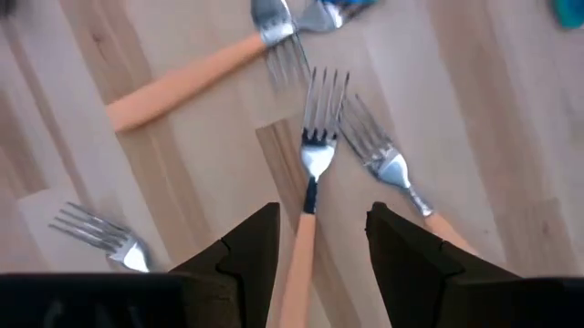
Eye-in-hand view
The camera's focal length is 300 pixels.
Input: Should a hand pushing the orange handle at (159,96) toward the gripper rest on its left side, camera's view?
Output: Yes
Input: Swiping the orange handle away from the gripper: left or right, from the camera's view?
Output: Left
